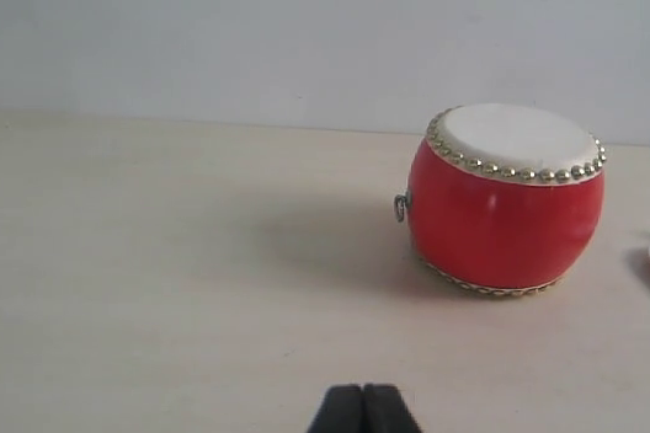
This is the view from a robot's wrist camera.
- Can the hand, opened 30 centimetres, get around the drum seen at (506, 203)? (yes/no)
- yes
